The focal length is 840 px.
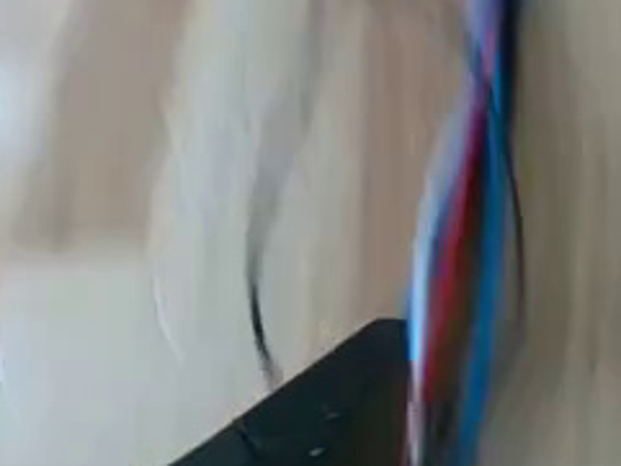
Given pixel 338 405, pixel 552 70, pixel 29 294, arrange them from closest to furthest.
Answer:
pixel 338 405
pixel 552 70
pixel 29 294

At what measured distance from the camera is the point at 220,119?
9.54 inches

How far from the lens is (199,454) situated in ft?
0.23

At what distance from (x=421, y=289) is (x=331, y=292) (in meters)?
0.02

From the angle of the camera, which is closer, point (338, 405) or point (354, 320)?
point (338, 405)

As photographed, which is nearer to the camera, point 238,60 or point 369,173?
point 369,173

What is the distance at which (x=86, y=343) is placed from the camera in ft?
0.73

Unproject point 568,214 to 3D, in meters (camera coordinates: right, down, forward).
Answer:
(0.060, -0.004, 0.188)

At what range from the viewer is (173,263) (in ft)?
0.73

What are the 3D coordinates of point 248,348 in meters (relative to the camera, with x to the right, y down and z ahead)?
(-0.014, 0.027, 0.204)

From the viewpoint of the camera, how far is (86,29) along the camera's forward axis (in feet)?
0.93

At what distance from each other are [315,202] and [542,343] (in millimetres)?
71

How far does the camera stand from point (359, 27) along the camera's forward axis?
240mm

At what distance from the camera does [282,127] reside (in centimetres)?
23.3

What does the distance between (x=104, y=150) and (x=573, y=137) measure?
134mm

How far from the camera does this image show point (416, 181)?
209mm

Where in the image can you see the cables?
(465,184)

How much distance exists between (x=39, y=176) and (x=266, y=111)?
0.229 ft
